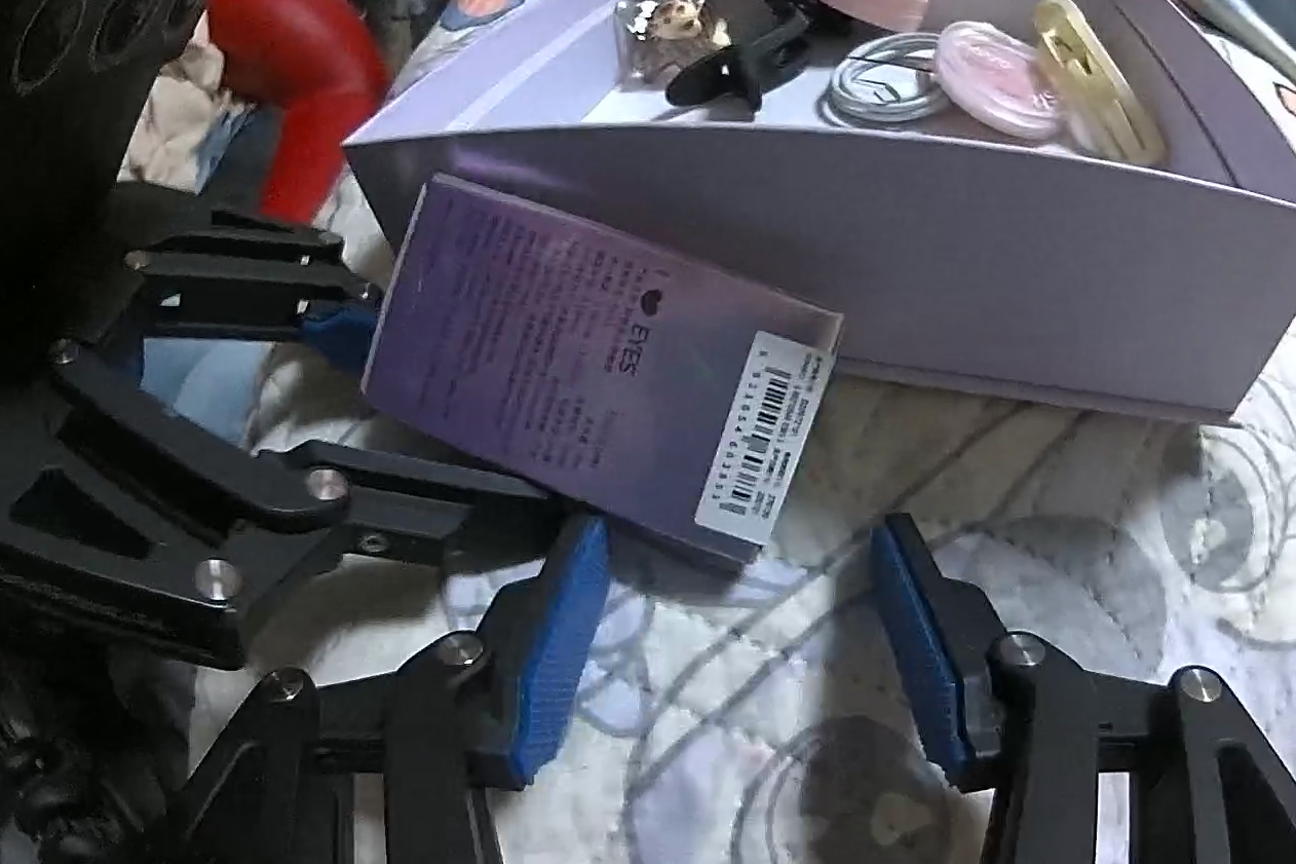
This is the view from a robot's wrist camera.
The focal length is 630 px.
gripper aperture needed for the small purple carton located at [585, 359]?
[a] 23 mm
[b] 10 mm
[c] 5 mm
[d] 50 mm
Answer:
[d] 50 mm
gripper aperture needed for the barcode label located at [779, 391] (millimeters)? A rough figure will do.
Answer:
15 mm.
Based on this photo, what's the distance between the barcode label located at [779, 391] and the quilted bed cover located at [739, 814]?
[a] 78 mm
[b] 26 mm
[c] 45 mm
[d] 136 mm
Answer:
[a] 78 mm
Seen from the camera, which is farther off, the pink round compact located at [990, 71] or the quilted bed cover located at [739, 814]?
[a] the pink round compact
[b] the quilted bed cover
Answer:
[a] the pink round compact
